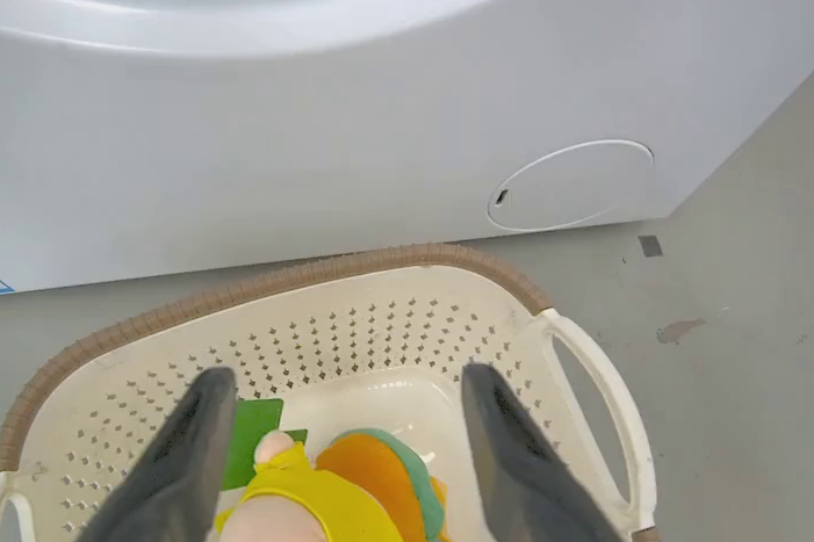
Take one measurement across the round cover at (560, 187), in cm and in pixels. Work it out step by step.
Actual size ≈ 11.5 cm
Endpoints: (491, 198), (652, 173)
Apparent size = sqrt((652 - 491)^2 + (198 - 173)^2) = 163 px
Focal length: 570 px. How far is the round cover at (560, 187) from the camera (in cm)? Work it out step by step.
Depth = focal length * actual size / apparent size = 570 * 11.5 / 163 = 40.2 cm
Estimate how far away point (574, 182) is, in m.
0.392
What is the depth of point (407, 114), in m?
0.306
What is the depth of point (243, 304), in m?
0.312
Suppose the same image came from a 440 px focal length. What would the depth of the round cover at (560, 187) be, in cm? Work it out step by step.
Depth = focal length * actual size / apparent size = 440 * 11.5 / 163 = 31.0 cm
